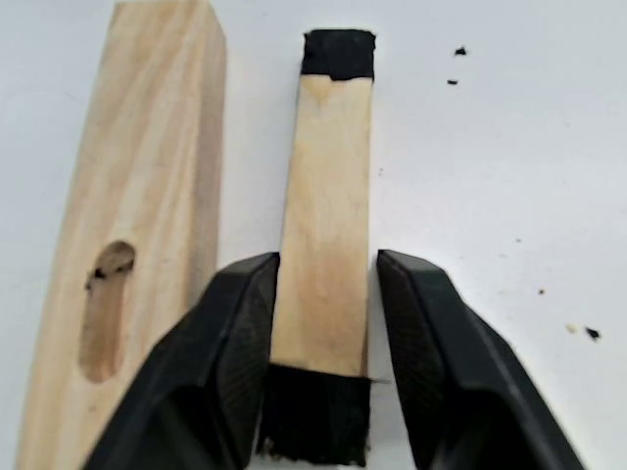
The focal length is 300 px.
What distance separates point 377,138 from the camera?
0.106 m

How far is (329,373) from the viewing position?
7.9 centimetres

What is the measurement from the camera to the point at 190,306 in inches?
3.13

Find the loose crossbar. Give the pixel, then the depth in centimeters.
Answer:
(332,185), 9.7 centimeters

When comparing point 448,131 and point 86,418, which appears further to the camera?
point 448,131

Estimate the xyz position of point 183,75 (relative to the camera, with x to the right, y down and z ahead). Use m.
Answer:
(-0.045, -0.057, 0.099)

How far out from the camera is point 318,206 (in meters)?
0.096

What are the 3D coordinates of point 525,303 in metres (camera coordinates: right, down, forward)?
(0.060, 0.016, 0.087)

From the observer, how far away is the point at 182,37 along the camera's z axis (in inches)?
4.06

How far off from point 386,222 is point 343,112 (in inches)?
1.64

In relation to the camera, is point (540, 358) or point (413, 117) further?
point (413, 117)

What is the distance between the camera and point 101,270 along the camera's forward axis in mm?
83

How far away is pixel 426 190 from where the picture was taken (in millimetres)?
98

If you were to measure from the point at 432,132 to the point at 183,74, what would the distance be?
8.6 cm

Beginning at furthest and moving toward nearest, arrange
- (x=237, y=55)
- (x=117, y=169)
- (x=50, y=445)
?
(x=237, y=55) → (x=117, y=169) → (x=50, y=445)

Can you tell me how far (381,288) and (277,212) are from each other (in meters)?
0.043

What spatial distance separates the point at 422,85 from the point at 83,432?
14.5 centimetres

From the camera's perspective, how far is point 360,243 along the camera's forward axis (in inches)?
3.60
